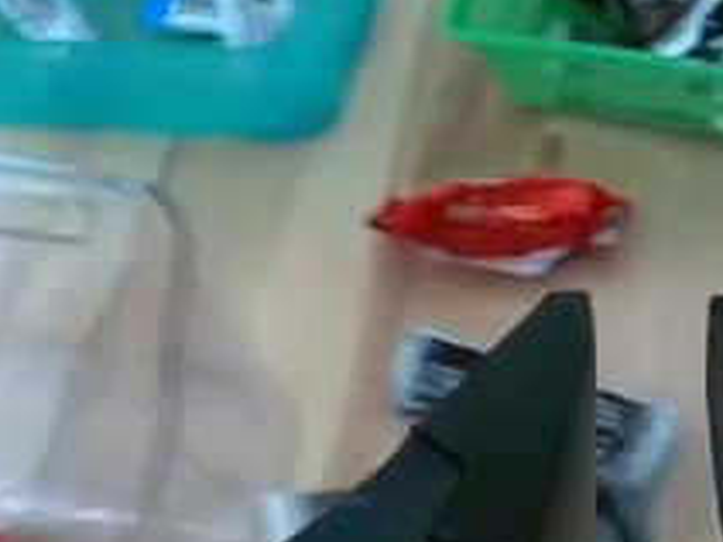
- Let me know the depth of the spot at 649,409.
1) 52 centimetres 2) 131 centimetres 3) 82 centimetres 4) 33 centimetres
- 4
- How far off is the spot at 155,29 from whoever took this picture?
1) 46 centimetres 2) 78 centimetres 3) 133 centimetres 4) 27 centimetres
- 1
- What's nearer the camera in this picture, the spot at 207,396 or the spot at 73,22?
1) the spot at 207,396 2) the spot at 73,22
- 1
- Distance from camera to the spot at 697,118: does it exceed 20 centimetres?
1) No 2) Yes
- 2
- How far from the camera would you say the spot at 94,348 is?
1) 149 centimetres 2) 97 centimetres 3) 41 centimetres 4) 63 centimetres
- 3
